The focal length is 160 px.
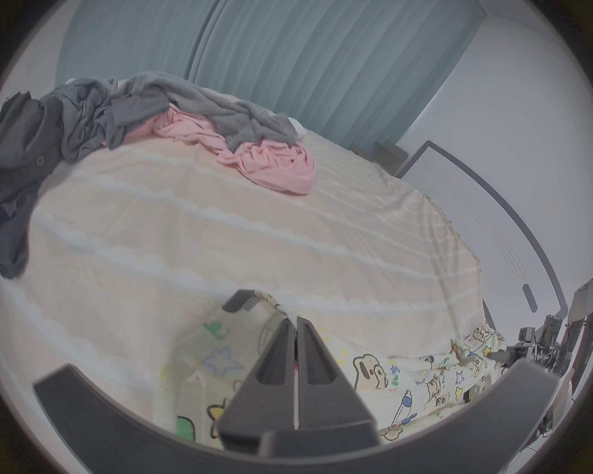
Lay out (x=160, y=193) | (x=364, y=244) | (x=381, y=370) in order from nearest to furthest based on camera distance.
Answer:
(x=381, y=370) → (x=160, y=193) → (x=364, y=244)

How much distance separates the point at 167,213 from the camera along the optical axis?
0.440 feet

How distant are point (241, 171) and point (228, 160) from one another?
2.9cm

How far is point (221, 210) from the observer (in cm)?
17.1

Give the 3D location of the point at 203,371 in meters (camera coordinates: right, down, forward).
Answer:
(-0.057, 0.082, 0.074)

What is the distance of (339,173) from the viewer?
489mm

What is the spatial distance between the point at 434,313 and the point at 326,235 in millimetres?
277

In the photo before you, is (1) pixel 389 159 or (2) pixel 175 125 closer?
(2) pixel 175 125

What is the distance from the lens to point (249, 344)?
9.4 cm

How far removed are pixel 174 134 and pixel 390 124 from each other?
5.451ft

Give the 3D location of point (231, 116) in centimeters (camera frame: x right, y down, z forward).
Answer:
(-10.5, -19.7, 21.8)

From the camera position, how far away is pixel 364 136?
1273 mm

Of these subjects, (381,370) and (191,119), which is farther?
(191,119)

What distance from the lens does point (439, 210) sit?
0.696 m

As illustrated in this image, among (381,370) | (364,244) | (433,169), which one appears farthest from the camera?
(433,169)

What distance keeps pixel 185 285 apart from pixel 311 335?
0.323ft

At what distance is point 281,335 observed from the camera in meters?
0.072

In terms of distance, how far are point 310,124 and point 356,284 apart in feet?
4.213

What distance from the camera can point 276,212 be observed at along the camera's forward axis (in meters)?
0.213

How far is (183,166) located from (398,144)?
5.635 ft

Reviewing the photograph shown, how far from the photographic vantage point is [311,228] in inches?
8.87

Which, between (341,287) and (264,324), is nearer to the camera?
(264,324)

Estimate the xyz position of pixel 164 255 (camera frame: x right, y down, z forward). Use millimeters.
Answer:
(-108, 15, 111)
